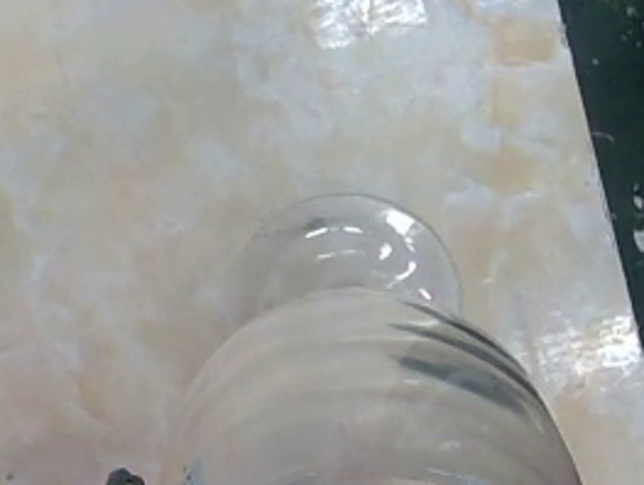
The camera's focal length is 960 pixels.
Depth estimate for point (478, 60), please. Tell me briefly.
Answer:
Point (478, 60) sits about 30 cm away.
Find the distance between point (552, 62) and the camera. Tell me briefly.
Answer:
Looks like 30 cm.
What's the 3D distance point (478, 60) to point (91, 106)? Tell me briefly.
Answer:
They're about 12 cm apart.
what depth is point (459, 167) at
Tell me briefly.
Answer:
Close to 31 cm.
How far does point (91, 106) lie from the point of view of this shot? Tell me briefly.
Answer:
Around 32 cm.
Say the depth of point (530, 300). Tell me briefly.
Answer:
Looks like 31 cm.
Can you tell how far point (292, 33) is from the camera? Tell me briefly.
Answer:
Approximately 31 cm.
